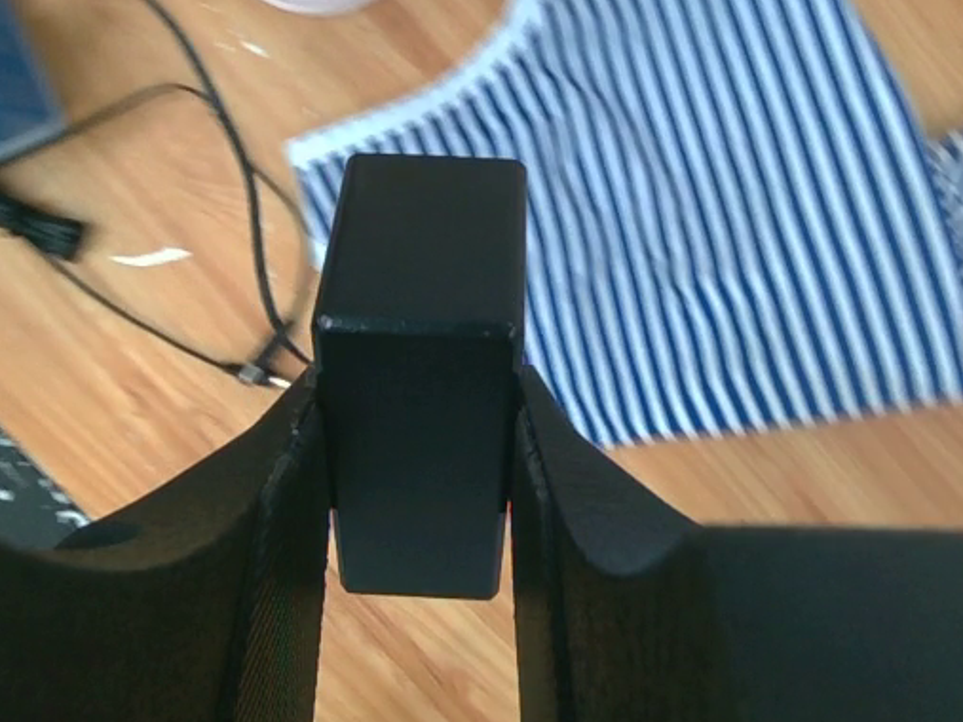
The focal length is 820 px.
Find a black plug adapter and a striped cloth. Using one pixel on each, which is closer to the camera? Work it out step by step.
Black plug adapter: pixel (418, 369), depth ≈ 11.4 cm
Striped cloth: pixel (747, 181), depth ≈ 34.4 cm
Depths: 11.4 < 34.4
Answer: black plug adapter
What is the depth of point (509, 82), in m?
0.362
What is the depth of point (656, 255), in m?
0.356
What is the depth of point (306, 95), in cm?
37.0
